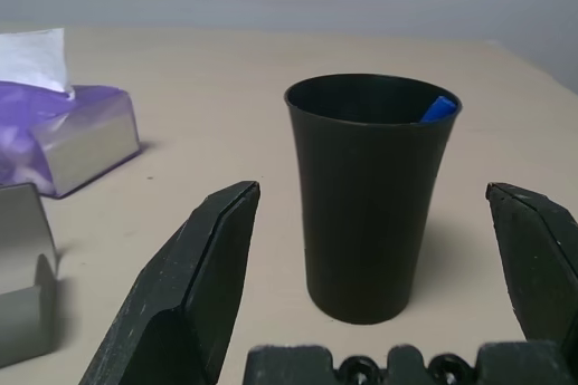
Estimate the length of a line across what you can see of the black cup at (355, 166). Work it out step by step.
Actual size: about 13.3 cm
Opposite edges: (317, 307), (380, 75)
Size in the image = sqrt((380 - 317)^2 + (307 - 75)^2) = 240 px
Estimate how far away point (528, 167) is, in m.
0.415
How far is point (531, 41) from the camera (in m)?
1.420
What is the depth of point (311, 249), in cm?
23.1
